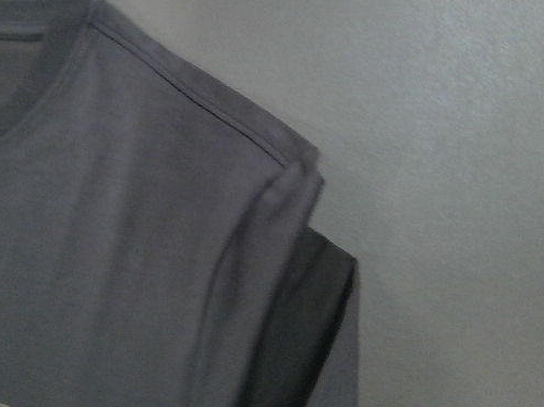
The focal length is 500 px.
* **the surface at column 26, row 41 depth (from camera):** 25.7 cm
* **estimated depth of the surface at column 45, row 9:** 25.8 cm
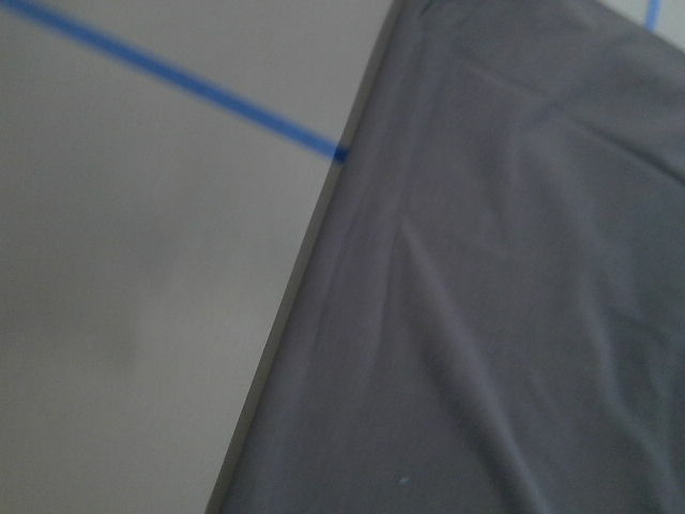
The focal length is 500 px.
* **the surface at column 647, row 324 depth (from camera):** 31.5 cm
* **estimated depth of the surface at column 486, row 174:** 29.5 cm
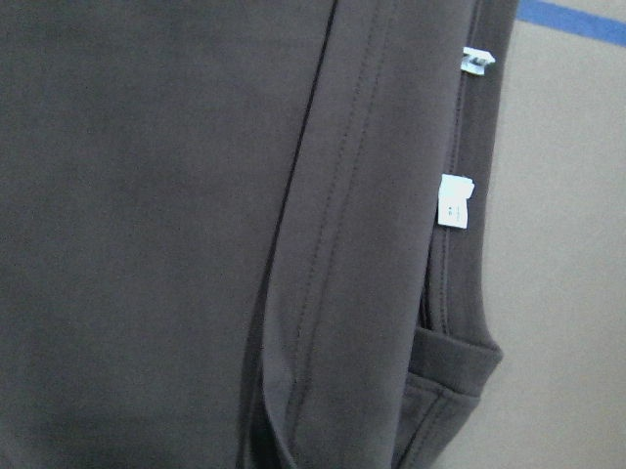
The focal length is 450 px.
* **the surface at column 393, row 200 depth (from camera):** 16.1 cm
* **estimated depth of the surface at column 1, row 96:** 14.4 cm
